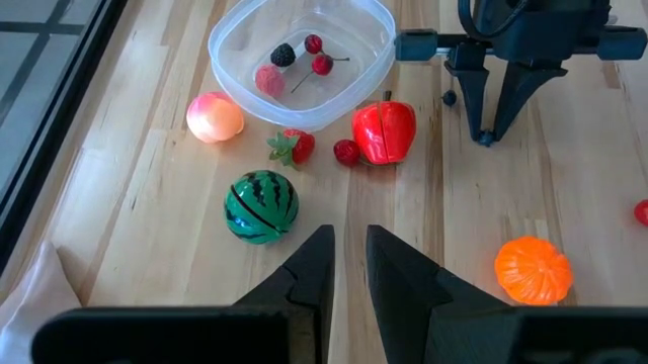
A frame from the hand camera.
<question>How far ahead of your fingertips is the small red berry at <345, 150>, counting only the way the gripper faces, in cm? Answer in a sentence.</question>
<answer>The forward offset of the small red berry at <345, 150> from the gripper's fingertips along the gripper's pointing direction is 20.3 cm.</answer>
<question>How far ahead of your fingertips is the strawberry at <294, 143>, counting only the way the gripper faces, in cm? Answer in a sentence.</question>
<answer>The forward offset of the strawberry at <294, 143> from the gripper's fingertips along the gripper's pointing direction is 20.2 cm.</answer>
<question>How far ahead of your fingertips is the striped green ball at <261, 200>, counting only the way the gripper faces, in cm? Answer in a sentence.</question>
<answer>The forward offset of the striped green ball at <261, 200> from the gripper's fingertips along the gripper's pointing direction is 13.5 cm.</answer>
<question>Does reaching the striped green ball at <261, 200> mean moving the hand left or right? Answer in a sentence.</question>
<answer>In this image, the striped green ball at <261, 200> sits on the gripper's left.</answer>
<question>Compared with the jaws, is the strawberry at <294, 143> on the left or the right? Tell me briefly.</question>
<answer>Measured against the claw, the strawberry at <294, 143> lies left.</answer>
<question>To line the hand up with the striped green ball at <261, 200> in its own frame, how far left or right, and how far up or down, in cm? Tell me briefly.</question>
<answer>Go 6.0 cm to the left and 4.2 cm down.</answer>
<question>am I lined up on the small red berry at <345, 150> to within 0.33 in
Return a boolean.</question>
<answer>false</answer>
